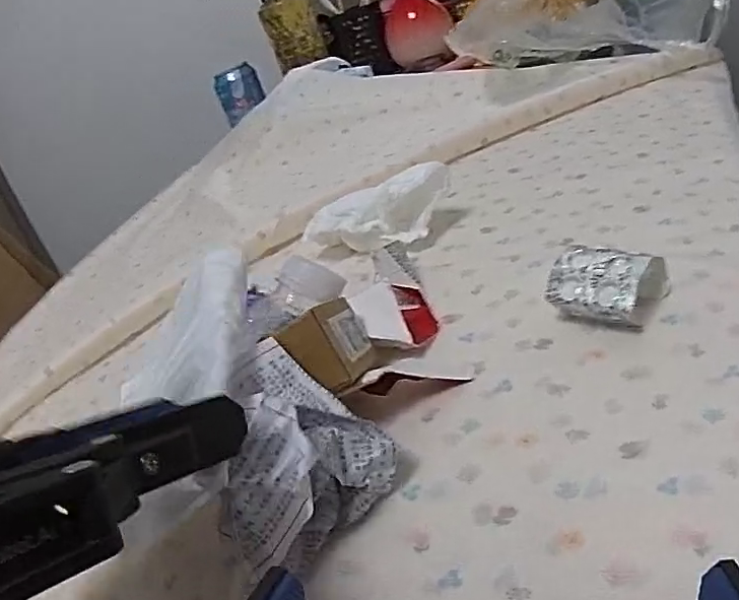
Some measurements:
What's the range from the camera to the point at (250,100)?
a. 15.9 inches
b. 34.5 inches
b. 34.5 inches
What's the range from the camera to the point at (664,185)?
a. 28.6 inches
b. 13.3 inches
b. 13.3 inches
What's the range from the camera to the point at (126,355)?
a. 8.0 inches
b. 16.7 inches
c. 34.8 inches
b. 16.7 inches
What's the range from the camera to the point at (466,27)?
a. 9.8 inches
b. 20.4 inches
b. 20.4 inches
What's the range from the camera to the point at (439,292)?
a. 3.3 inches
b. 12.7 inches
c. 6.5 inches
b. 12.7 inches
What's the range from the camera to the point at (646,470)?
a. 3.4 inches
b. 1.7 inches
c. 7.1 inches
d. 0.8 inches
c. 7.1 inches
